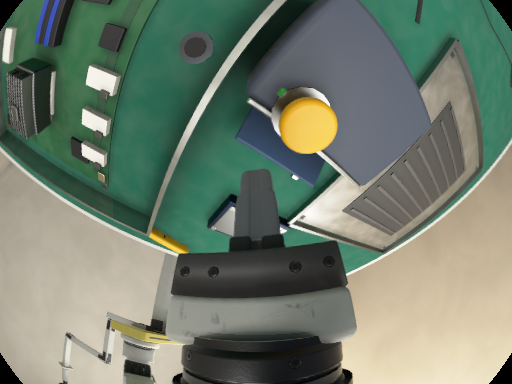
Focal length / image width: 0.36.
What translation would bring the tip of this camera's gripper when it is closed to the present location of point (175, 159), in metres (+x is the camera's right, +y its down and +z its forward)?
(-0.103, -0.032, 0.084)

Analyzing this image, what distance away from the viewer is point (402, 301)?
2.289 feet

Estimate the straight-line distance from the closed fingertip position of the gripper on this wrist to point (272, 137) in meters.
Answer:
0.099

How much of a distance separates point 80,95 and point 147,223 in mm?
301

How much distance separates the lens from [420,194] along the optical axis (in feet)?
1.072

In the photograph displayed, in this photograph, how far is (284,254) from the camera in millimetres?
67

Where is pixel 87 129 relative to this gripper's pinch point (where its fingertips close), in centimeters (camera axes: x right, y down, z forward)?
(-29.0, -9.8, 7.4)

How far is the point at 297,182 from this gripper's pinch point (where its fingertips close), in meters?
0.190

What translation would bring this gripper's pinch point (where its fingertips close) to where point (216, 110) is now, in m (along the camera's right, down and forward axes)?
(-0.052, -0.096, 0.086)

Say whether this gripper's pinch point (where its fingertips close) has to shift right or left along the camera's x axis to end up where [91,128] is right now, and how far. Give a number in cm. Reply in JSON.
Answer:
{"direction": "left", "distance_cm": 26.3}

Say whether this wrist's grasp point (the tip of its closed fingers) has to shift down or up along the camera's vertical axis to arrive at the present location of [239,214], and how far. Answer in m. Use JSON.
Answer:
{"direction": "down", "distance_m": 0.022}

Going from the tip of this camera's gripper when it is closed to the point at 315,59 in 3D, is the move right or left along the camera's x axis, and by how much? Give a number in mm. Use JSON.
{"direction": "right", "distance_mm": 44}

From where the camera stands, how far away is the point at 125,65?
0.496ft

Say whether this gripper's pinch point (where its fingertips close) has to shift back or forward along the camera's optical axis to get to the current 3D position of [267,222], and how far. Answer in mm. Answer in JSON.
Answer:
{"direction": "back", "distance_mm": 40}

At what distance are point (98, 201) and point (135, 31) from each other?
0.349 metres

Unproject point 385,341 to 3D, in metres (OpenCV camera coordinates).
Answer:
(0.786, 0.907, 0.632)

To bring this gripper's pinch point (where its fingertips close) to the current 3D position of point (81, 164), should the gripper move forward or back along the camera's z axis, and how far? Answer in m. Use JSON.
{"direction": "forward", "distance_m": 0.122}

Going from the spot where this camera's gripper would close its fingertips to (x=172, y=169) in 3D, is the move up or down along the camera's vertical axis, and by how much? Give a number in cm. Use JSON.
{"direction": "up", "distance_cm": 2.0}

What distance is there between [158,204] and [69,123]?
0.243 m

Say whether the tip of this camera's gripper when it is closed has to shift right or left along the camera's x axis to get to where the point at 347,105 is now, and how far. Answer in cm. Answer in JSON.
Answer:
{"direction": "right", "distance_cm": 7.8}
